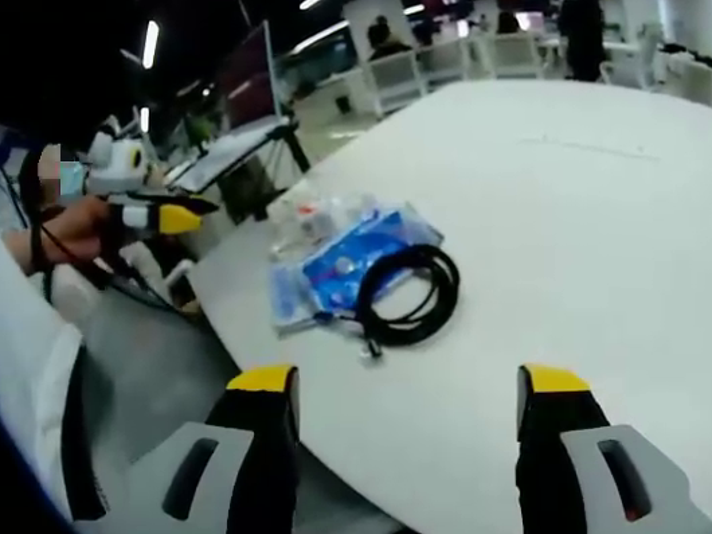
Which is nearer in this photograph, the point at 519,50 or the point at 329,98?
the point at 519,50

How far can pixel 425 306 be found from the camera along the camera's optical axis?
0.825 feet

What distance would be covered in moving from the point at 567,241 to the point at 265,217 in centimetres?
52.0

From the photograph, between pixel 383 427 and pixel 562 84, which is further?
pixel 562 84

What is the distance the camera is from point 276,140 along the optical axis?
0.546 metres

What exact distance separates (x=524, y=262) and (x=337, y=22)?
4517 millimetres

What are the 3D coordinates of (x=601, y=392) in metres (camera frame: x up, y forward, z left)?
(-0.100, 0.136, -0.173)

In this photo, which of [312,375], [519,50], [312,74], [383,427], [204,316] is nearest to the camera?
[383,427]

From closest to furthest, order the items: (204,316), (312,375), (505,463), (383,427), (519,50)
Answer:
(505,463), (383,427), (312,375), (204,316), (519,50)

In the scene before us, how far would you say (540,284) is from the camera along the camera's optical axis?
0.225 metres

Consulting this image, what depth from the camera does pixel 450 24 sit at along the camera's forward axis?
2.391m

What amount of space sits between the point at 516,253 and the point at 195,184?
574 millimetres

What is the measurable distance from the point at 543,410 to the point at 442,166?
17.78 inches

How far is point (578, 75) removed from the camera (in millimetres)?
1287

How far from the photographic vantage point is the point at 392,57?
193.1 centimetres

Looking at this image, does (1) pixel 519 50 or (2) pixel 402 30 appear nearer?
(1) pixel 519 50

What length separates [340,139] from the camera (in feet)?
10.813

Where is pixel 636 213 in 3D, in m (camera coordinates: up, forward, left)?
(0.057, 0.212, -0.333)

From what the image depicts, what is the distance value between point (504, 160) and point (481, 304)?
0.939ft

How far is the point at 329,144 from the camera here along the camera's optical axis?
3.289m

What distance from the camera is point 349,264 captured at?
0.313 m

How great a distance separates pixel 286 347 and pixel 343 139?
340.4cm

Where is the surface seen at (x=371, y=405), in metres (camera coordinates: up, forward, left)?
(-0.115, 0.216, -0.009)
